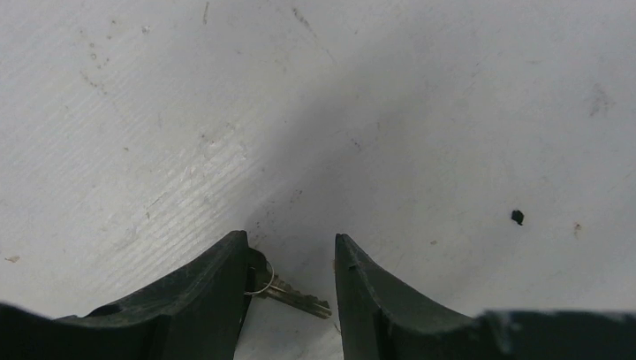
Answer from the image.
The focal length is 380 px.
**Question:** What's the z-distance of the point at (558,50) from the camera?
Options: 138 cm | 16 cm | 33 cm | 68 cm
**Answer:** 16 cm

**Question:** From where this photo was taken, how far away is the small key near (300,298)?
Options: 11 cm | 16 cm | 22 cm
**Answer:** 16 cm

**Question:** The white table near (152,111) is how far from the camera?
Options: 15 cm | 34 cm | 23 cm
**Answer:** 15 cm

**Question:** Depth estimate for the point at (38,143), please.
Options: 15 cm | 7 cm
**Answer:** 15 cm

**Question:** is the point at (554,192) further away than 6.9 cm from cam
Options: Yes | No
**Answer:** Yes

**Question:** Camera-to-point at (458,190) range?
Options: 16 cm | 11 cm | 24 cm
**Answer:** 16 cm

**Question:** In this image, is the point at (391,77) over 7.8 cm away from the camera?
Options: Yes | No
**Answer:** Yes

